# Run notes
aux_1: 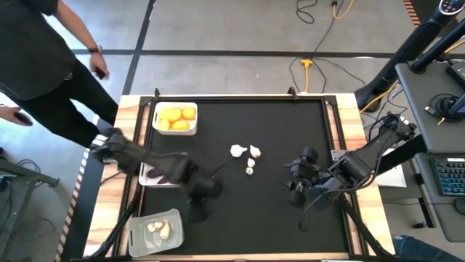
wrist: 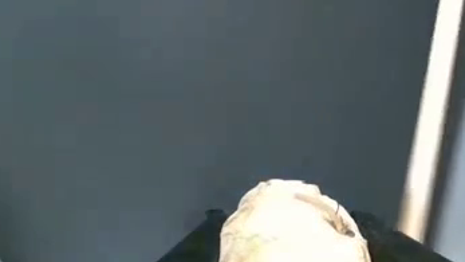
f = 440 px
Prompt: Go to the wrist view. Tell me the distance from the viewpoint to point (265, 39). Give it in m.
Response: approx. 0.274 m

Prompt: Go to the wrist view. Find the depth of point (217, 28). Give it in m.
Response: approx. 0.266 m

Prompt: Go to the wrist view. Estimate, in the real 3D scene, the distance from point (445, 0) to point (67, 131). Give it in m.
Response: approx. 0.265 m

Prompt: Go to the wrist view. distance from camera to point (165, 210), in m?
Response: approx. 0.279 m

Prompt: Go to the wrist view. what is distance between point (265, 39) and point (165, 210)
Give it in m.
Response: approx. 0.125 m

